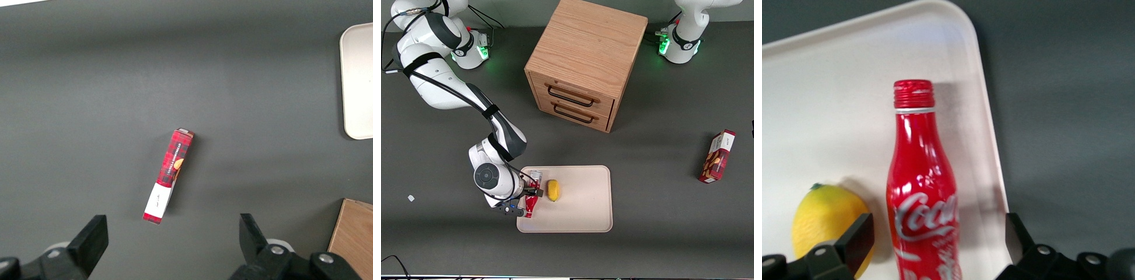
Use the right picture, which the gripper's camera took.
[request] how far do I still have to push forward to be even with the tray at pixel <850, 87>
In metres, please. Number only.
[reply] 0.044
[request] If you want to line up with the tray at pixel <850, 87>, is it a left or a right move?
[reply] left
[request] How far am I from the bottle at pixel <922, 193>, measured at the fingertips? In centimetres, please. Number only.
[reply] 2.6
